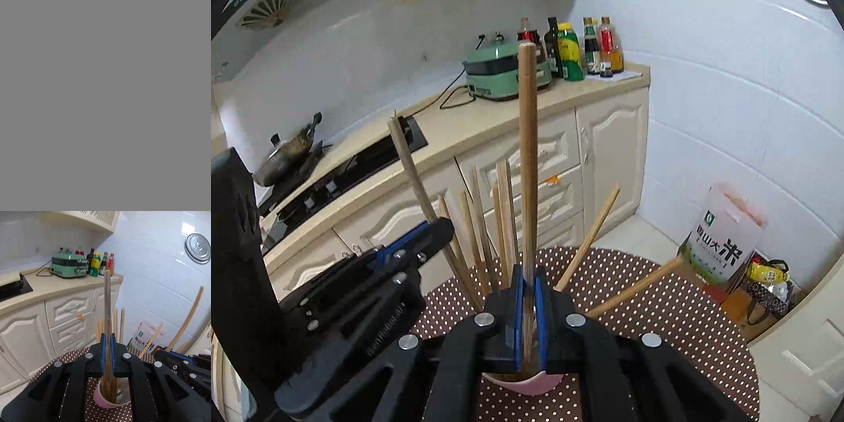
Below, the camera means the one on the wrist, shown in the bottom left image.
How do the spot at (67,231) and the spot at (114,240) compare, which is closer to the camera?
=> spot at (67,231)
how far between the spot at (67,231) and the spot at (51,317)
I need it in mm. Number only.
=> 891
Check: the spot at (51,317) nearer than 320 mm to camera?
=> no
